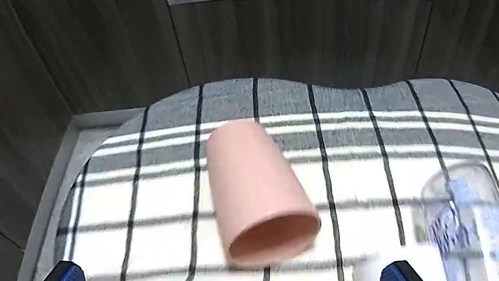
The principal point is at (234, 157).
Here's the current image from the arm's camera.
> Using the camera axes x right, y up, z backward, what are the x, y, z coordinates of the pink cup in cm?
(1.7, -2.4, -24.2)
